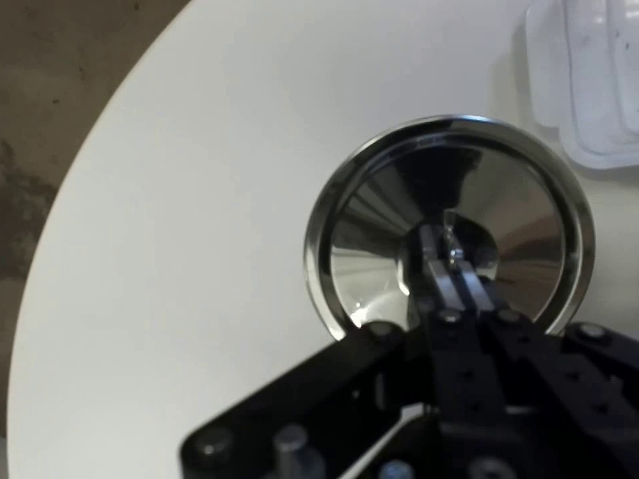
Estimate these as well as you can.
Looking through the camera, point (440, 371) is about 97 mm away.
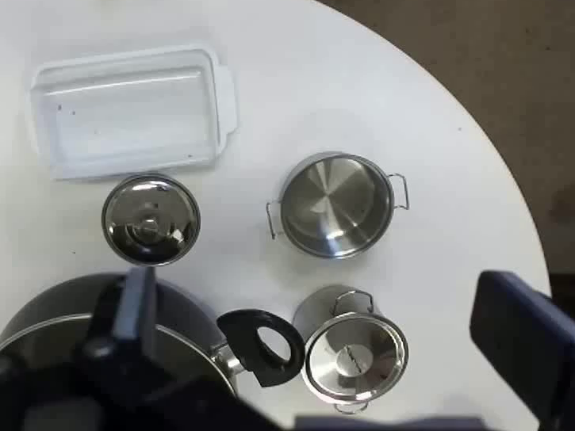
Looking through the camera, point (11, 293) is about 546 mm away.
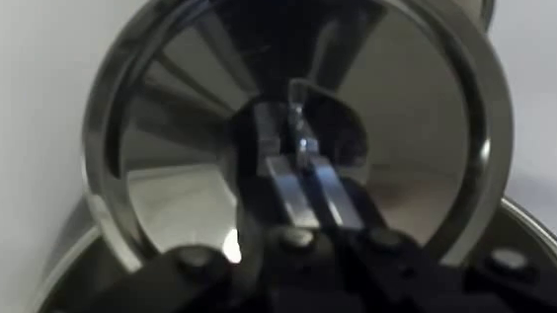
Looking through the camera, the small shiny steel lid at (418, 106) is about 176 mm away.
